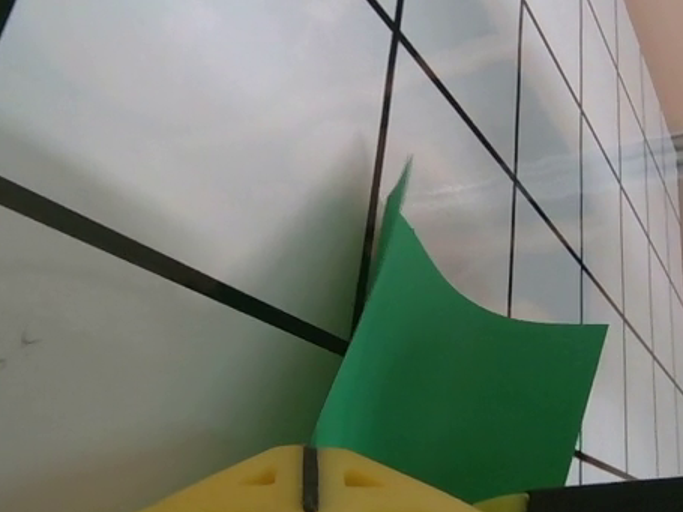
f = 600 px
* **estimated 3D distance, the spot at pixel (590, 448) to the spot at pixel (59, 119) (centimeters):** 30.6
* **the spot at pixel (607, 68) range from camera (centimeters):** 44.3
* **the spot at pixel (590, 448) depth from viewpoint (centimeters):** 31.3
